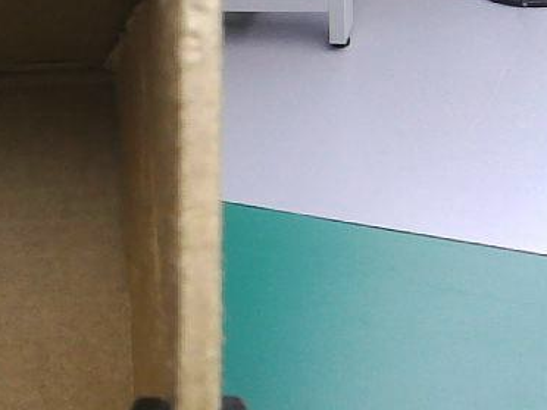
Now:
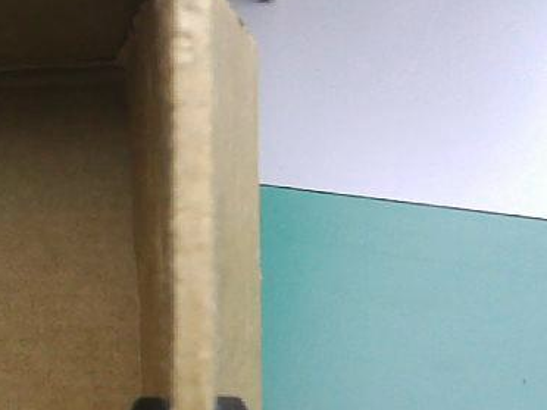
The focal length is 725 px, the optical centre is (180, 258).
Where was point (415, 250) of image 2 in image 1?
[485, 288]
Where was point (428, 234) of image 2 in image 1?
[499, 274]
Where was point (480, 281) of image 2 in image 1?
out of view
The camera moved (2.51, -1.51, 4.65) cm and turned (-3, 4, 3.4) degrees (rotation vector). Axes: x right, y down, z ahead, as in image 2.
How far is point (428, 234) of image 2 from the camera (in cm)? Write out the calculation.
In image 1: (499, 274)
Lens distortion: small
With the camera's turn undone = (499, 274) rotated by (3, -4, -3.4) degrees = (440, 219)
Parallax in y = 219 - 234 = -15 px
Pixels from centre = 219 - 258 = -39 px
Depth = (focal length · move down - pixels from centre · move ahead) / parallax = (725 · (-1.51) - (-39) · 4.65) / (-15) = (-1094.75 - (-181.35)) / (-15) = -913.4 / (-15) = 60.9 cm
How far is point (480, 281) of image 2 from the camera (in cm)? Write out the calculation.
In image 1: out of view, so can't triangulate
Depth by eye ≈ 55.9 cm
